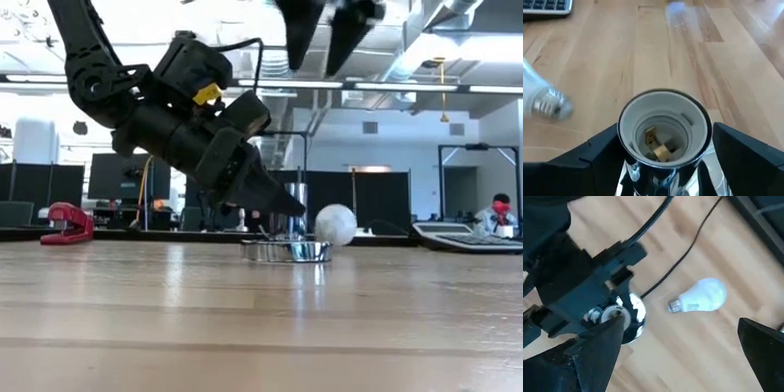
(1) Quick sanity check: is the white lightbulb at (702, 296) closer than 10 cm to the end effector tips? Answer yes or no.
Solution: no
